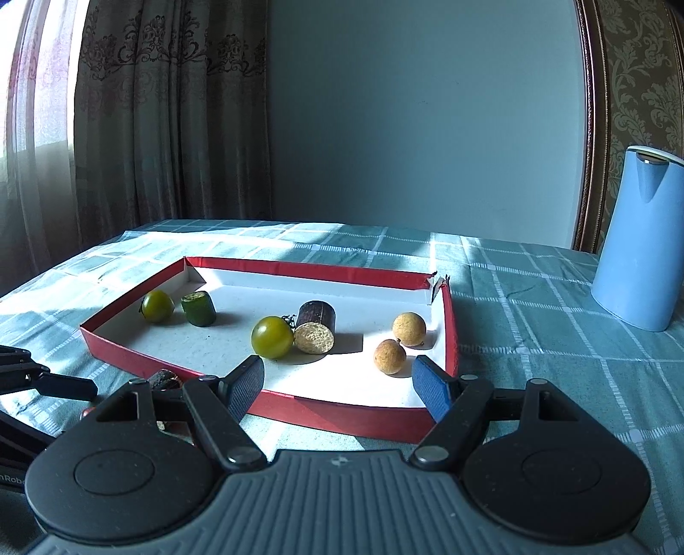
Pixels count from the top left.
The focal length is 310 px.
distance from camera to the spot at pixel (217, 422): 0.067m
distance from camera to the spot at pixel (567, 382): 0.212m
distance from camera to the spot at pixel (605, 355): 0.237m
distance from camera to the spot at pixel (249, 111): 1.201m
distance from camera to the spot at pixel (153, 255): 0.498m
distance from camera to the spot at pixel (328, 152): 1.188m
